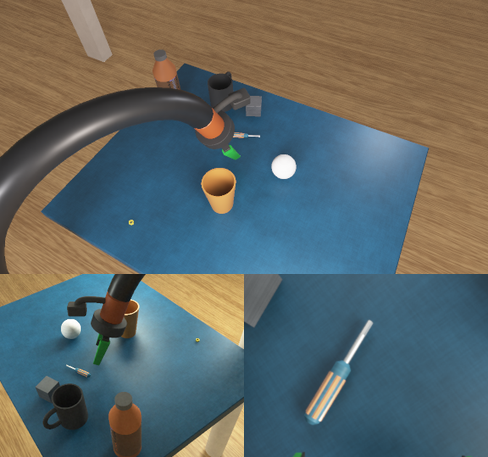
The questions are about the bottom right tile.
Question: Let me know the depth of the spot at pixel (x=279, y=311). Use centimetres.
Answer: Maybe 17.7 centimetres.

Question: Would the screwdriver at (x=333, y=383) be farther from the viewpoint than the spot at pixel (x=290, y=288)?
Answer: no

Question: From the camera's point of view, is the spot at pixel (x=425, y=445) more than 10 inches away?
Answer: no

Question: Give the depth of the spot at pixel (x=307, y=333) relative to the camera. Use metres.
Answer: 0.172 metres or so.

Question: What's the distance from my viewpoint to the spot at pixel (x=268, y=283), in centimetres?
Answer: Roughly 16.8 centimetres.

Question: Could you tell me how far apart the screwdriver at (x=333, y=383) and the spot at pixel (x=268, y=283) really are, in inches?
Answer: 3.2 inches

